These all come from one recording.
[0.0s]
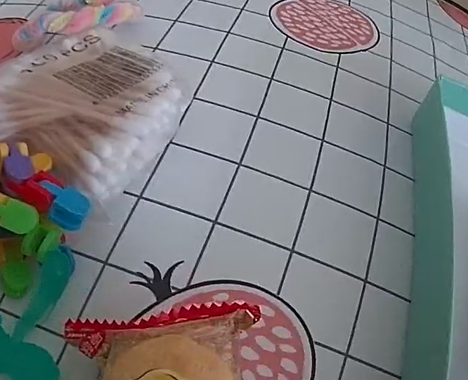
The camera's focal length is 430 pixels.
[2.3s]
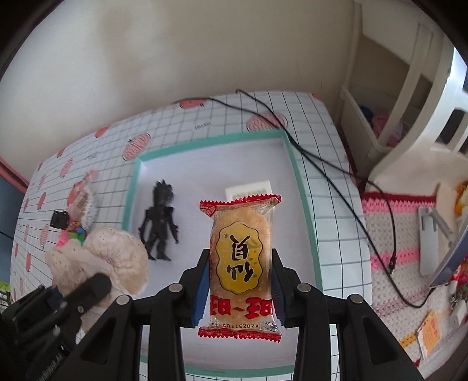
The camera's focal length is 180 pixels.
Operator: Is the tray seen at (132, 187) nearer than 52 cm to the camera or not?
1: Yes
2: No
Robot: 1
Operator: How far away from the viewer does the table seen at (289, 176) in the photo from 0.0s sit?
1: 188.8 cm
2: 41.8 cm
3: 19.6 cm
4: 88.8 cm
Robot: 3
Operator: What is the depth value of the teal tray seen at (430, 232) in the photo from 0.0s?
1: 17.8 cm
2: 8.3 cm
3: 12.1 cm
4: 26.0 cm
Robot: 1
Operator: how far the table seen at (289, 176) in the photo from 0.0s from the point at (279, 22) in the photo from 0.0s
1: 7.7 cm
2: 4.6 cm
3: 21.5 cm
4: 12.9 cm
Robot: 4
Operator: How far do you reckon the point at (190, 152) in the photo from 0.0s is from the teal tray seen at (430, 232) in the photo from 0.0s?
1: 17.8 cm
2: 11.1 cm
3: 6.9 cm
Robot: 2
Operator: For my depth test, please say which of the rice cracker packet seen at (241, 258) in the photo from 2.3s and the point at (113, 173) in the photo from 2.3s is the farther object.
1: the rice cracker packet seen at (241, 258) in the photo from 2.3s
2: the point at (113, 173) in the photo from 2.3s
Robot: 2
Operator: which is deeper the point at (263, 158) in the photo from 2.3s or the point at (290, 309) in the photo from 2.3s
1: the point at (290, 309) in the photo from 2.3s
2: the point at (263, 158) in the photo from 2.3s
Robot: 2
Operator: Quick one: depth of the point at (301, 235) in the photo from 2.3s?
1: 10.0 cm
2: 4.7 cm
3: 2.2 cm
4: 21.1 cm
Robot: 4
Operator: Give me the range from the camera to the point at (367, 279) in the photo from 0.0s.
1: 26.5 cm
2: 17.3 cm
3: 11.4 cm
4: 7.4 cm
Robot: 2
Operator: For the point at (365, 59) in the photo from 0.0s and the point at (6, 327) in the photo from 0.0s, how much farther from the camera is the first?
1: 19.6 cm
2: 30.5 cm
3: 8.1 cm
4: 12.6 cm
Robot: 4
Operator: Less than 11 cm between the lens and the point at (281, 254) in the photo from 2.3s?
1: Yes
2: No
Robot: 2
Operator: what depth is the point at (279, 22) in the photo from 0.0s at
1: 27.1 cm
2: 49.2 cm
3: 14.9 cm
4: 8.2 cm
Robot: 1
